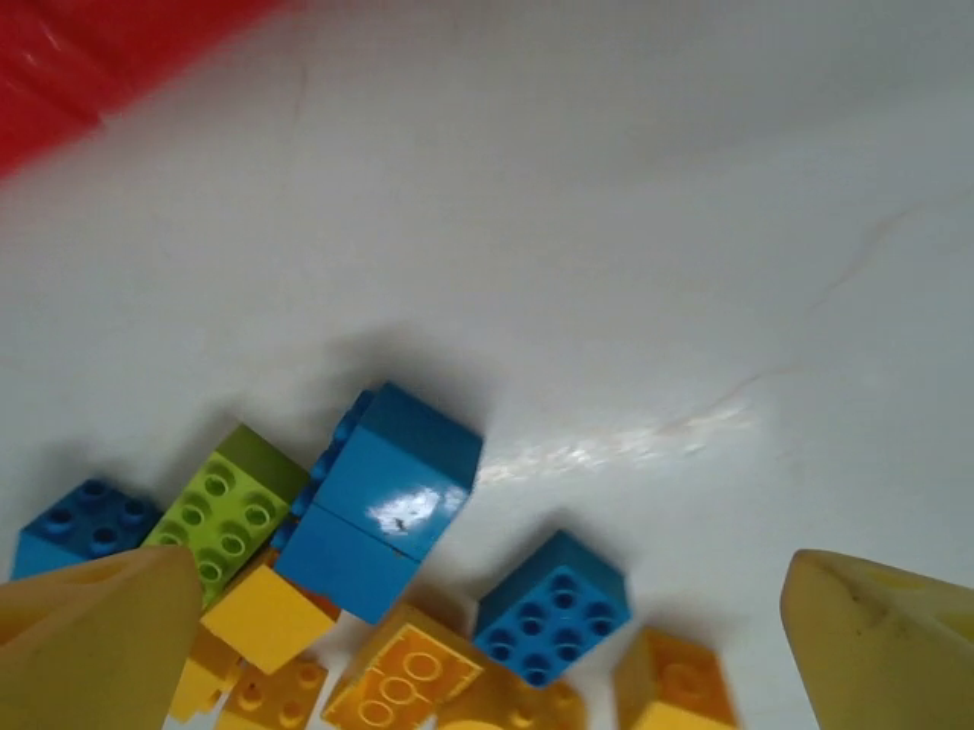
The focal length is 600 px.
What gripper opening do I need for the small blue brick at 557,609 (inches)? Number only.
1.4
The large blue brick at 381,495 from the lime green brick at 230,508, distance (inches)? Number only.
2.3
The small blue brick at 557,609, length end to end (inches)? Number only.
2.0
